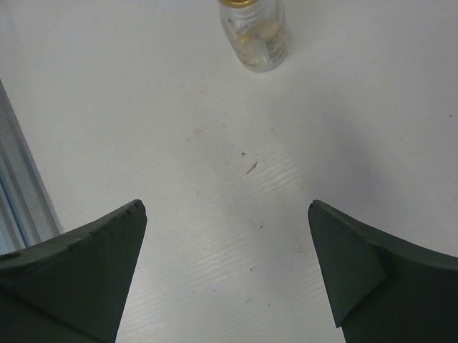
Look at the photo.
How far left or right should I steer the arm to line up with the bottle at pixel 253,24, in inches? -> right: 0.7 in
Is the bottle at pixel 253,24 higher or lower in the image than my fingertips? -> higher
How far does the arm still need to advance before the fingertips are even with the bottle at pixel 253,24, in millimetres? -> 128 mm
